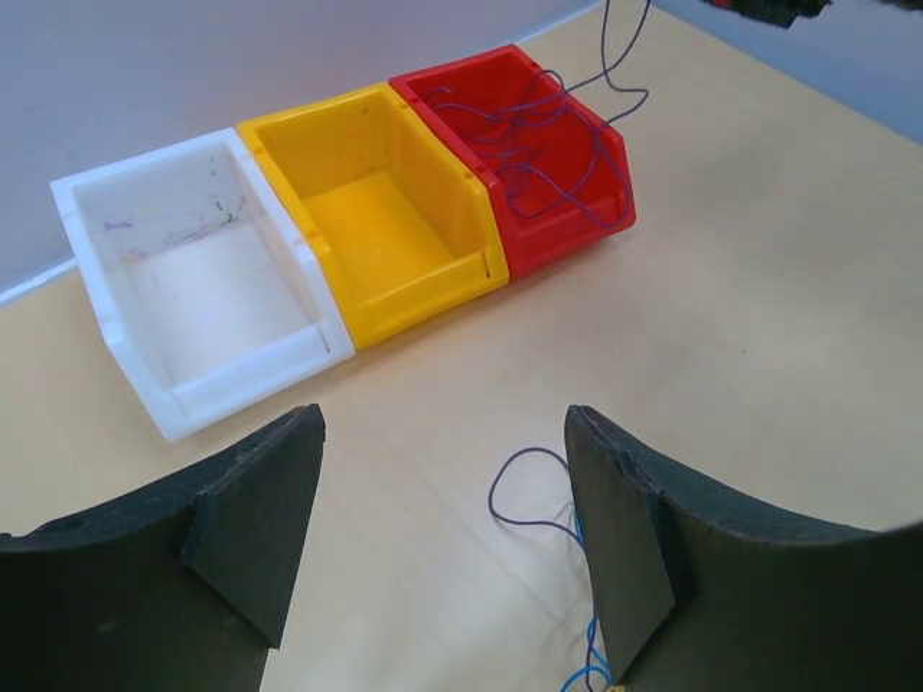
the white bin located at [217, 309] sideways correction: left 6.7 inches
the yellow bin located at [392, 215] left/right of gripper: left
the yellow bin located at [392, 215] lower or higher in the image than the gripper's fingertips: higher
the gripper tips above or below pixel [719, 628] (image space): above
